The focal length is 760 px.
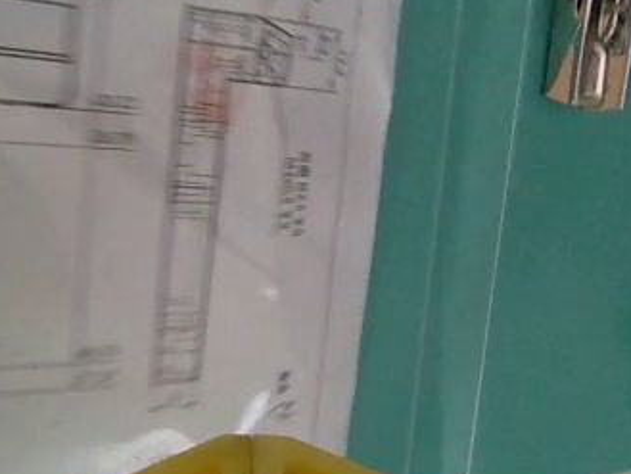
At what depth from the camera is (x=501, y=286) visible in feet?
0.64

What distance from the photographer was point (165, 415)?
0.15 meters

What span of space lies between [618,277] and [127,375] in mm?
143

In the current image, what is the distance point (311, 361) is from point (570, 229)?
8.2 centimetres

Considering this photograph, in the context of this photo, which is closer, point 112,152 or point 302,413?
point 112,152

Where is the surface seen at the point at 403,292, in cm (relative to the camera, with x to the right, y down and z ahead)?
(2.0, 1.3, 17.8)

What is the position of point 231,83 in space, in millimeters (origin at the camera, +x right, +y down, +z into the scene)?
(-16, -29, 142)

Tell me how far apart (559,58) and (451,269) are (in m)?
0.06

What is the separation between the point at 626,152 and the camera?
0.689 ft

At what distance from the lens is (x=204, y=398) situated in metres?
0.15

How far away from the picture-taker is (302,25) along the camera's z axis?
148 mm

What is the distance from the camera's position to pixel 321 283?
0.16m

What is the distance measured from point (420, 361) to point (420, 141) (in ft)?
0.17

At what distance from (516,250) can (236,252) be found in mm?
79

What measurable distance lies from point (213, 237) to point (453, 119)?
64mm

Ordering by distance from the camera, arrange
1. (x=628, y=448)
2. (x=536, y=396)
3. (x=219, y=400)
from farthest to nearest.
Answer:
(x=628, y=448) → (x=536, y=396) → (x=219, y=400)

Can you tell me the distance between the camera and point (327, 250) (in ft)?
0.54

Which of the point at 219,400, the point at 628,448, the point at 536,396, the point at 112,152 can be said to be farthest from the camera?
the point at 628,448

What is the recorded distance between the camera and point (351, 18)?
154mm

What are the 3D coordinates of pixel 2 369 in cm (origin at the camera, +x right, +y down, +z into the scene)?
(-5.6, 2.4, 13.1)

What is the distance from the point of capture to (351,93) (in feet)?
0.52

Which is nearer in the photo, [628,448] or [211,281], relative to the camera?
[211,281]

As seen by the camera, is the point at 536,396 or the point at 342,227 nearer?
the point at 342,227
